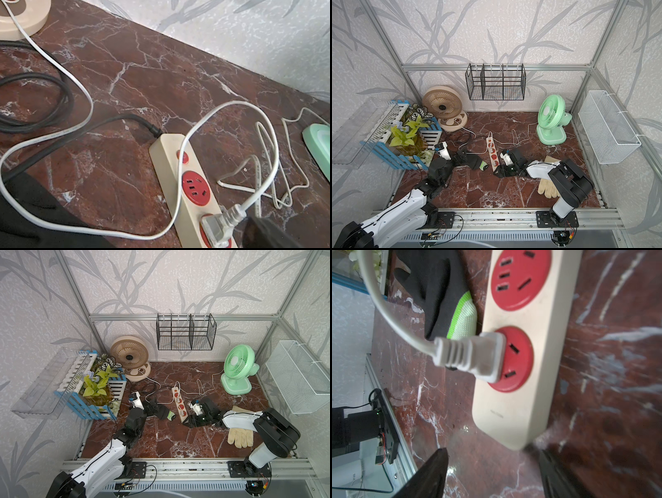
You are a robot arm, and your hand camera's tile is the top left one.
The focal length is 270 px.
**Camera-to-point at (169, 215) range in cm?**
That's 32.5 centimetres.

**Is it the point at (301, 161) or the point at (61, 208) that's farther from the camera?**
It's the point at (301, 161).

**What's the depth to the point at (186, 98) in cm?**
Roughly 47.5 centimetres.

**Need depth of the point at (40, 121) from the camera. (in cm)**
That's 27.3 centimetres.

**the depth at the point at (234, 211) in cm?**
Roughly 27.9 centimetres from the viewpoint.

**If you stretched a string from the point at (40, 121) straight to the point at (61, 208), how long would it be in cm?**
Around 8.6 centimetres.

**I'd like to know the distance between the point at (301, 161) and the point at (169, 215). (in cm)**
Around 33.3 centimetres, point to point.

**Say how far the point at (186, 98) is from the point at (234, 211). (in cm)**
It comes to 22.9 centimetres.

